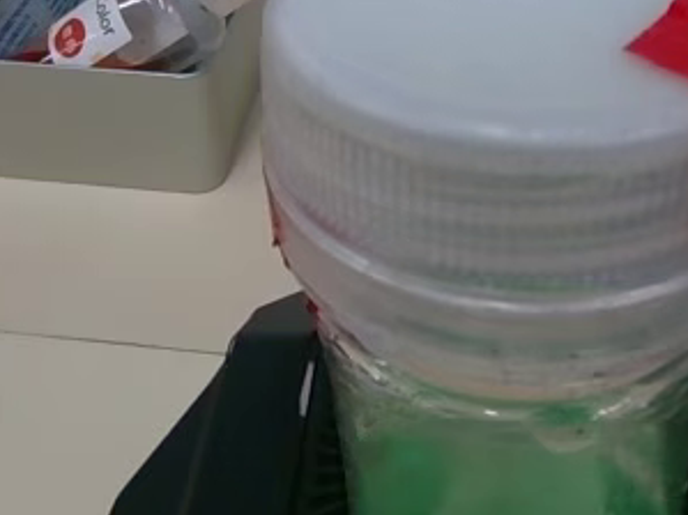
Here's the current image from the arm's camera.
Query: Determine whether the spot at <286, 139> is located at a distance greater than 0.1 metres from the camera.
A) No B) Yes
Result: A) No
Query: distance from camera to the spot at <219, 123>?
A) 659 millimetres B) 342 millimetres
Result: B) 342 millimetres
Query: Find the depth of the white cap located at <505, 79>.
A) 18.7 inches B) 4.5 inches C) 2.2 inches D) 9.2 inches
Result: C) 2.2 inches
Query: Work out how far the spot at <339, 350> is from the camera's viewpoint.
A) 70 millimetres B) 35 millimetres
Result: A) 70 millimetres
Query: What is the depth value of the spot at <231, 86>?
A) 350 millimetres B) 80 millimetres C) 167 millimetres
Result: A) 350 millimetres
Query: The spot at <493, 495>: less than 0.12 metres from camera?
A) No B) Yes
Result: B) Yes
